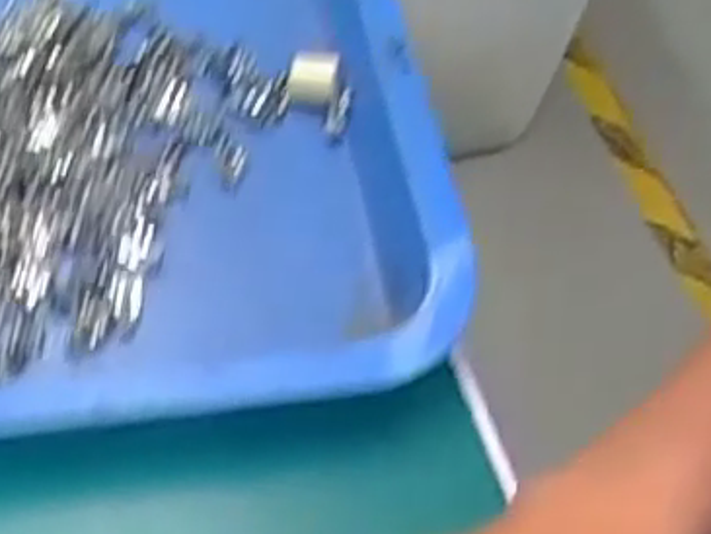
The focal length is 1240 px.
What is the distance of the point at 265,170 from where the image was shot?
0.52 meters

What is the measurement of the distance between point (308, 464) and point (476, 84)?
99.6 centimetres

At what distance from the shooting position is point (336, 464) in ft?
1.49

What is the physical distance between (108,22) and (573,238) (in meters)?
1.25

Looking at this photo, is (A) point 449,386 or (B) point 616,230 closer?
(A) point 449,386

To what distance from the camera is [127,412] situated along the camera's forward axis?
1.363 feet

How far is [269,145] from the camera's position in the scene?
0.52 m

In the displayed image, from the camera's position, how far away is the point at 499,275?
1751mm

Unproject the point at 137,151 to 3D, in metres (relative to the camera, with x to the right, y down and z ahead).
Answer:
(-0.091, -0.048, 0.509)

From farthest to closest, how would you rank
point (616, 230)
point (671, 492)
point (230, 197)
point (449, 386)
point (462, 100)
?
point (616, 230) → point (462, 100) → point (230, 197) → point (449, 386) → point (671, 492)

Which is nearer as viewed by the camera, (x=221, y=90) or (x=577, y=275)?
(x=221, y=90)

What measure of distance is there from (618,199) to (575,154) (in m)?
0.10

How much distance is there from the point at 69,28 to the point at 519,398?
4.621 ft

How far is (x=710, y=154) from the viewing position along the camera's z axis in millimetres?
1418

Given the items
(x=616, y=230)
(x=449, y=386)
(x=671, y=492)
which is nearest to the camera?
(x=671, y=492)

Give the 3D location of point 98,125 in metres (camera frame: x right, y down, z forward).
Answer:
(-0.107, -0.059, 0.509)

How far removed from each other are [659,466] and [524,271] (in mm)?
1339

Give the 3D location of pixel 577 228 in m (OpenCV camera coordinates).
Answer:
(0.290, -0.052, 1.713)

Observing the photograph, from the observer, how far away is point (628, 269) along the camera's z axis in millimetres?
1766

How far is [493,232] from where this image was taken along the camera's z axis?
1.71 metres

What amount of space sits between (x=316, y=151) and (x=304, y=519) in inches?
6.18

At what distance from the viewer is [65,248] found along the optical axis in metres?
0.48

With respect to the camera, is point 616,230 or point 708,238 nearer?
point 708,238
